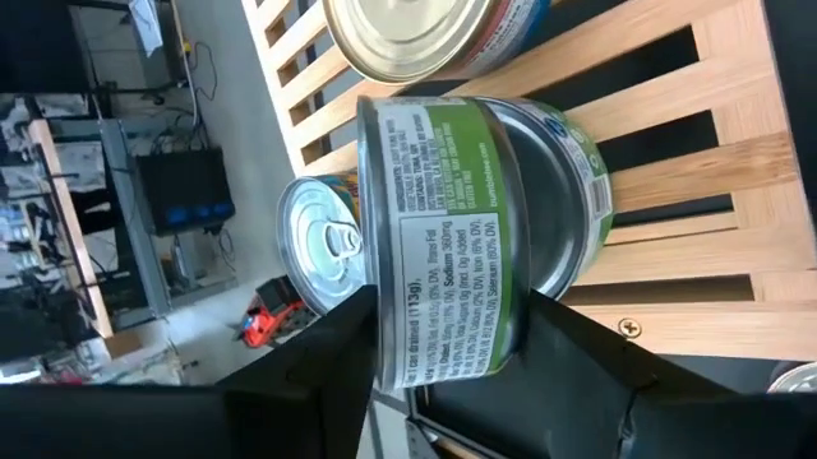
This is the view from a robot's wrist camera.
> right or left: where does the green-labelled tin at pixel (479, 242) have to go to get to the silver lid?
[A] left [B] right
A
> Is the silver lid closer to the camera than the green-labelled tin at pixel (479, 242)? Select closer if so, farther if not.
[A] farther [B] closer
A
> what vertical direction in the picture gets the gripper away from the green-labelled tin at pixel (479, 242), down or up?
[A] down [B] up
A
